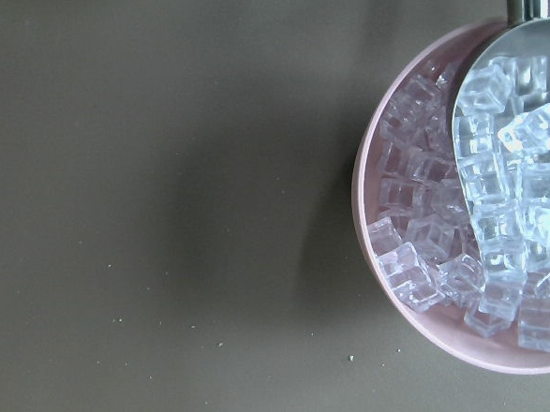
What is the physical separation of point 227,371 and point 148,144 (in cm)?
17.5

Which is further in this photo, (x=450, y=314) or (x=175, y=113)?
(x=175, y=113)

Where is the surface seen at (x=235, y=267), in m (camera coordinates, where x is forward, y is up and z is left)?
(0.319, -0.045, 0.029)

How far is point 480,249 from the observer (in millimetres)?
252

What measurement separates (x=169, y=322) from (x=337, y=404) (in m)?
0.14

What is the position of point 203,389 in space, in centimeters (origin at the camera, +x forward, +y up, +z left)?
(31.5, -13.4, 5.2)

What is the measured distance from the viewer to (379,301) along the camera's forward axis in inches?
12.99

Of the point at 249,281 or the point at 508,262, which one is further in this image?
the point at 249,281

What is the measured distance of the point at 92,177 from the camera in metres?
0.31

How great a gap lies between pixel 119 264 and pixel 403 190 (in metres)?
0.21

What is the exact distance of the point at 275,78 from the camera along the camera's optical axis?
324 millimetres

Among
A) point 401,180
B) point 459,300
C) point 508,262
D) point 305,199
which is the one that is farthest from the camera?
point 305,199

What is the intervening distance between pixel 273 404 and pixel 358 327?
0.281 ft

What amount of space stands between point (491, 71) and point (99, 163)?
25.8 cm

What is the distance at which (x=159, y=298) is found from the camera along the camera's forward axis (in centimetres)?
31.3

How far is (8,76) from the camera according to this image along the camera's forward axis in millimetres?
304

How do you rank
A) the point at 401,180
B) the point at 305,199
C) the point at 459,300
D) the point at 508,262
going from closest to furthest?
the point at 508,262 → the point at 459,300 → the point at 401,180 → the point at 305,199

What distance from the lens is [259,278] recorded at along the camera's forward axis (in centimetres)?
32.1

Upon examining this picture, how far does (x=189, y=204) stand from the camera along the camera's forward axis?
316 mm

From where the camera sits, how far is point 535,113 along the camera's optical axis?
238 millimetres

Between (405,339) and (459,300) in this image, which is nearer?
(459,300)

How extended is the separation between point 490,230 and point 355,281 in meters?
0.11

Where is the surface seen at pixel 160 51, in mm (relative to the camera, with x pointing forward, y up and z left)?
(316, 112, 83)
